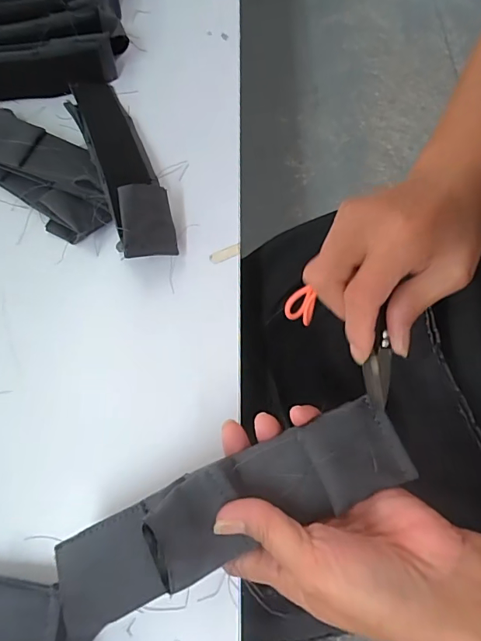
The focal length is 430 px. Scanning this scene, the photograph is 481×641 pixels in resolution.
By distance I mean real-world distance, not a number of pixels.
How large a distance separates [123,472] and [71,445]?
0.139 ft

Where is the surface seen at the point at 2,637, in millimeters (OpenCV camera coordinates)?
(-129, 167, 256)

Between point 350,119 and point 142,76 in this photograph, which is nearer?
point 142,76

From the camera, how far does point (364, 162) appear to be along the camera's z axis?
4.284ft

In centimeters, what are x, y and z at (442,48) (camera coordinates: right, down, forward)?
(69.9, -95.3, 141.7)

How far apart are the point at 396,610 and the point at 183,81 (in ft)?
1.41

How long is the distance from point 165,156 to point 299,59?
122.1cm

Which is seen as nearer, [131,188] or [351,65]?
[131,188]

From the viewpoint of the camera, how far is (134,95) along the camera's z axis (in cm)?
37.9

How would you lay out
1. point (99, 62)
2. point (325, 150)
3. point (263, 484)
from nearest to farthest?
point (263, 484) < point (99, 62) < point (325, 150)

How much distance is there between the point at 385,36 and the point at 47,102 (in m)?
1.48

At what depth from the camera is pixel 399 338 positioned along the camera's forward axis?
245mm

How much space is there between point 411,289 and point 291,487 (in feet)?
0.41

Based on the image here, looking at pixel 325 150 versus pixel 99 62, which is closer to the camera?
pixel 99 62

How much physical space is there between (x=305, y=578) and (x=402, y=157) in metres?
1.36

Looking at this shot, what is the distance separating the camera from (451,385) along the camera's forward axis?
305mm

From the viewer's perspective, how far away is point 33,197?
340mm

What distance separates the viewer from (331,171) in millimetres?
1292

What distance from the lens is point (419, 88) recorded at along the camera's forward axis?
1389 millimetres

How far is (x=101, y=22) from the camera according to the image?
14.55 inches

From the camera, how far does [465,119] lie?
0.27 metres

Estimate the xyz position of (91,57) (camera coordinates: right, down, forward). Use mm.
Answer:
(-140, -248, 367)

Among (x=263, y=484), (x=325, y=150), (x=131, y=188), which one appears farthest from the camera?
(x=325, y=150)
